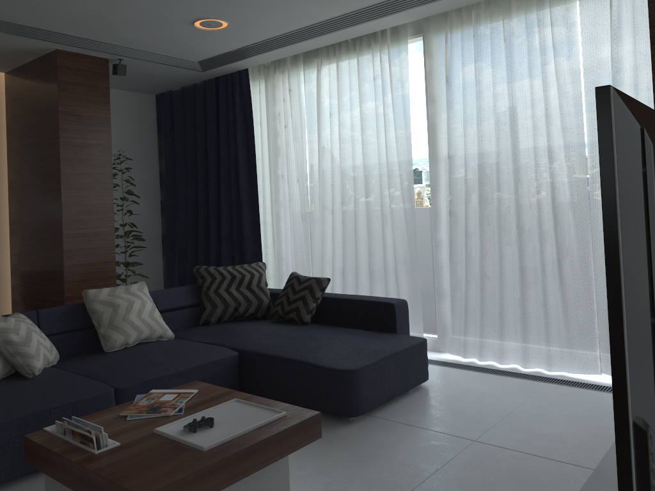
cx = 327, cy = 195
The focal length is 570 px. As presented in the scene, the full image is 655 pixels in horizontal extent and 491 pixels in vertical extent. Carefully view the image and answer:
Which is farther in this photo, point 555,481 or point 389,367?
point 389,367

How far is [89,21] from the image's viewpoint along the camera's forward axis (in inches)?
158

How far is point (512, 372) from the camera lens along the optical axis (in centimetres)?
378

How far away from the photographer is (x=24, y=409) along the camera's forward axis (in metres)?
2.55

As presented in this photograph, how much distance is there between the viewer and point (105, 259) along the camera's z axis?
4.83m

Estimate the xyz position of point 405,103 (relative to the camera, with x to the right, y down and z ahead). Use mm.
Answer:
(619, -726, 4465)

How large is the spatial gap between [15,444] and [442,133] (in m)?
3.23

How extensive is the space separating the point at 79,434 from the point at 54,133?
322 centimetres

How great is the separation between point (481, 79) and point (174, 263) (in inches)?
158

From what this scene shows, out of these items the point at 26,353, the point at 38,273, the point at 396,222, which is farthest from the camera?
the point at 38,273

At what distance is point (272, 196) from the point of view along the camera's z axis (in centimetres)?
538

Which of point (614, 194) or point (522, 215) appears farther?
point (522, 215)

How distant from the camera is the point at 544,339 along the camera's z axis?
3.75m

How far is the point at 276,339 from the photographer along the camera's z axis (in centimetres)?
364

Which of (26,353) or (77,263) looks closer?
(26,353)

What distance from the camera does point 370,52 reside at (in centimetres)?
473

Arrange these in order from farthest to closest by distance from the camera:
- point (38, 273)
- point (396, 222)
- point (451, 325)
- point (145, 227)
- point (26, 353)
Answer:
point (145, 227) > point (38, 273) > point (396, 222) > point (451, 325) > point (26, 353)

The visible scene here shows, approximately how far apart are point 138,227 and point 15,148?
156cm

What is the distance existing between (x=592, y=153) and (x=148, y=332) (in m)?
3.06

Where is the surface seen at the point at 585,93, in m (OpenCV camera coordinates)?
(1.64, -0.64, 3.58)

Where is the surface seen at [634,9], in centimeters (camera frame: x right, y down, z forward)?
(184, -111, 338)

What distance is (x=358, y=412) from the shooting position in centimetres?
301

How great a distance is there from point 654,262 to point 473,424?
8.04 ft
